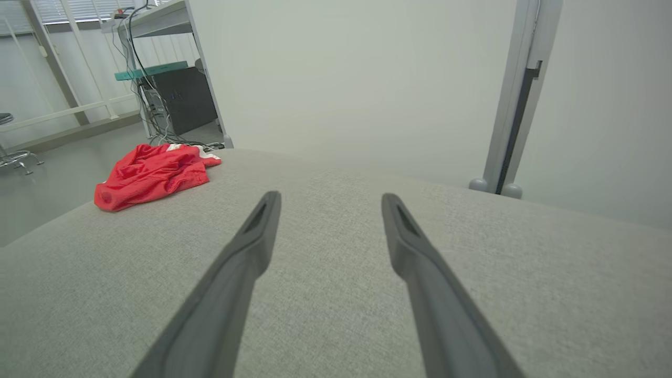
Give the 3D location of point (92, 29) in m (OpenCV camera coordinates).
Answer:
(-2.316, -1.513, 2.328)

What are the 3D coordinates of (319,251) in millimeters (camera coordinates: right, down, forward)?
(-15, 66, 262)

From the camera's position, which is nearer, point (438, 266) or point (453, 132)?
point (438, 266)

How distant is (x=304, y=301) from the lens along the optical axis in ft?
0.703

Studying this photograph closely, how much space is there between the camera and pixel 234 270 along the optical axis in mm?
71

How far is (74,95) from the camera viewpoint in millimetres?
2366

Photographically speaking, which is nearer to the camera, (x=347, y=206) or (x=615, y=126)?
(x=347, y=206)

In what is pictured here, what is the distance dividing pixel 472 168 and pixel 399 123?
0.685 ft

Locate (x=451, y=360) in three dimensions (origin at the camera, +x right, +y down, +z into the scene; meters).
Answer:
(0.026, 0.038, 0.055)

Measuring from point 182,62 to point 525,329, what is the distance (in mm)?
2450

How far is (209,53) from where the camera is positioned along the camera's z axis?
3.068ft

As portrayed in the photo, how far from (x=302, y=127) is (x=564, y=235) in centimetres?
73.3

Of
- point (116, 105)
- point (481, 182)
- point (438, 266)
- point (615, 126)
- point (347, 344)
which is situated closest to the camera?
point (438, 266)

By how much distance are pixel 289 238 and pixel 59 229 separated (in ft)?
1.200

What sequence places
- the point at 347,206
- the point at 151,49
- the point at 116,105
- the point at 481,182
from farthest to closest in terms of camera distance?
the point at 116,105, the point at 151,49, the point at 481,182, the point at 347,206

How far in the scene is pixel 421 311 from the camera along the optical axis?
0.070 metres

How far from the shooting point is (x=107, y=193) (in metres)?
0.381

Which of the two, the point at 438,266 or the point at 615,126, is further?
the point at 615,126

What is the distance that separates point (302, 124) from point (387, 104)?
31.3cm

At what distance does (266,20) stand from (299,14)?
12.5 cm

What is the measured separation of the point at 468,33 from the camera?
495 millimetres

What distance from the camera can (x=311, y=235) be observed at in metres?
0.284

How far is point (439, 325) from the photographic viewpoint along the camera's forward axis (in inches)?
2.42
